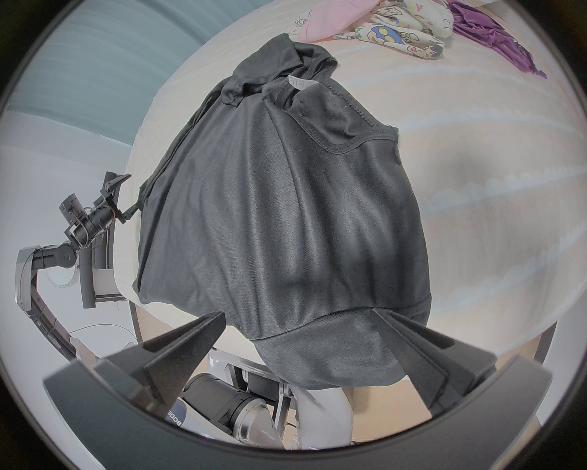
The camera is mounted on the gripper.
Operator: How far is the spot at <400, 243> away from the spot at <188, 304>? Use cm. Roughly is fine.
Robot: About 28 cm.
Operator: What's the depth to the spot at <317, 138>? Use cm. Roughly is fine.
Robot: 14 cm from the camera.
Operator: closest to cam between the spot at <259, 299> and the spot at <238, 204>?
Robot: Should be the spot at <259, 299>.
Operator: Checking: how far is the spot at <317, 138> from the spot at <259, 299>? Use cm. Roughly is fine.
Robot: 16 cm or so.
